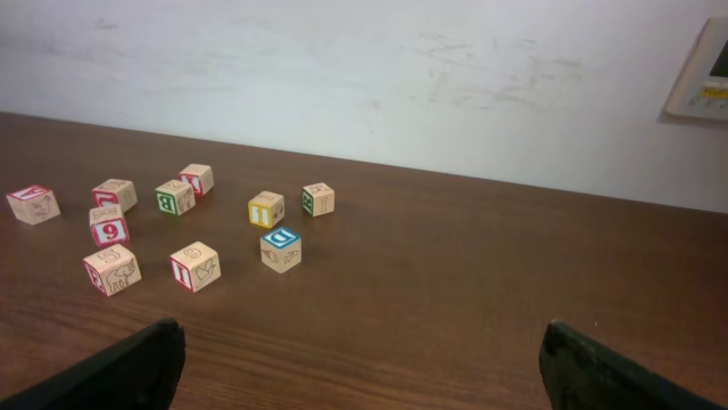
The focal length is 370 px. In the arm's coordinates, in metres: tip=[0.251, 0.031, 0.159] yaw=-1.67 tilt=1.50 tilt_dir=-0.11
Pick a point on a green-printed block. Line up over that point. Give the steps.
Green-printed block: at (165, 198)
Where the gripper would land: below the image
Gap right in the image ~ -0.225 m
Gap up in the image ~ 0.317 m
Image right, in the arm's axes = (cos(yaw), sin(yaw)) = (cos(-1.67), sin(-1.67)) = (-0.099, -0.995)
Image up, in the arm's axes = (-sin(yaw), cos(yaw)) = (0.995, -0.099)
Move = gap right * image right + gap up * image up = -0.225 * (-0.099, -0.995) + 0.317 * (0.995, -0.099) = (0.338, 0.192) m
Target = tip + move = (0.251, 0.031) + (0.338, 0.192) = (0.589, 0.223) m
Length of the move = sqrt(0.338**2 + 0.192**2) = 0.389 m
Already lined up (within 0.02 m)? 0.389 >= 0.02, so no
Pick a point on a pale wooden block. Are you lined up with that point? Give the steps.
Pale wooden block: at (112, 267)
Where the gripper would land: below the image
Gap right in the image ~ -0.206 m
Gap up in the image ~ 0.182 m
Image right, in the arm's axes = (cos(yaw), sin(yaw)) = (cos(-1.67), sin(-1.67)) = (-0.099, -0.995)
Image up, in the arm's axes = (-sin(yaw), cos(yaw)) = (0.995, -0.099)
Move = gap right * image right + gap up * image up = -0.206 * (-0.099, -0.995) + 0.182 * (0.995, -0.099) = (0.201, 0.187) m
Target = tip + move = (0.251, 0.031) + (0.201, 0.187) = (0.452, 0.218) m
Length of the move = sqrt(0.201**2 + 0.187**2) = 0.275 m
Lined up (within 0.02 m)? 0.275 >= 0.02, so no
